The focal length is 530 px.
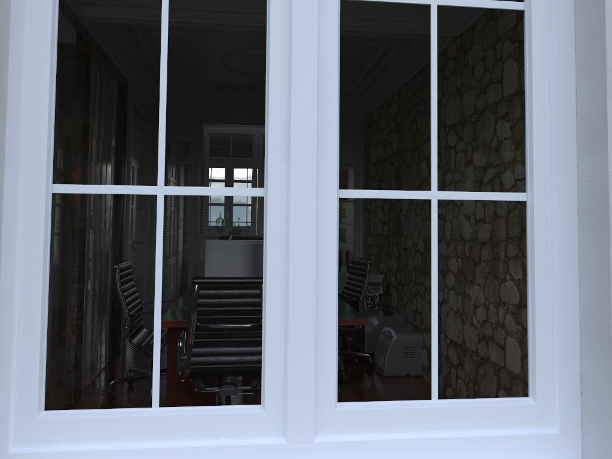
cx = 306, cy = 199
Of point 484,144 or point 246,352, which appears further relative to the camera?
point 484,144

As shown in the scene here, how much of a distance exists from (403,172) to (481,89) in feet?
5.90

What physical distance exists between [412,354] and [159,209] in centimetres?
383

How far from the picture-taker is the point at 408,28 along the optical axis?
3.96 metres

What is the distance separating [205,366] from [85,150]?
6.52 feet

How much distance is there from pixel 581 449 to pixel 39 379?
1.42 meters

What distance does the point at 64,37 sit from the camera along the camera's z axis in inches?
166

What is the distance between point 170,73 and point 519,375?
459 centimetres

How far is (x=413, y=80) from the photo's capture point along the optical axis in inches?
201

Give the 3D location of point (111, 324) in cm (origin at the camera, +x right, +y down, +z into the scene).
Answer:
(-188, 121, 511)

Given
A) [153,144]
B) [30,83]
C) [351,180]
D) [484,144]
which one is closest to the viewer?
[30,83]

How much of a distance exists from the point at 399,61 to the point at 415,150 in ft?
3.04

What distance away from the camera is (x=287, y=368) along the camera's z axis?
1350mm

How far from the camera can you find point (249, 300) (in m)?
3.06

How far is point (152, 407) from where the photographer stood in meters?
1.34

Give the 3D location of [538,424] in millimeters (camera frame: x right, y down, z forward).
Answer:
(629, 609, 1433)

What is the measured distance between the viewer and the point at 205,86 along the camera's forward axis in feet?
20.9

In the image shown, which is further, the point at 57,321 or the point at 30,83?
the point at 57,321

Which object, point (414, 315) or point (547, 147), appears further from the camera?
point (414, 315)

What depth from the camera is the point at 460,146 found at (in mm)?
3937

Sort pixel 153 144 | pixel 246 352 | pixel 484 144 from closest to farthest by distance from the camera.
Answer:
pixel 246 352 → pixel 484 144 → pixel 153 144

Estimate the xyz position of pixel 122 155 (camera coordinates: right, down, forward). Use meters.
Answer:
(-1.83, -0.44, 5.28)

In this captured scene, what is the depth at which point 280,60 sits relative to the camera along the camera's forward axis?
1.40 m
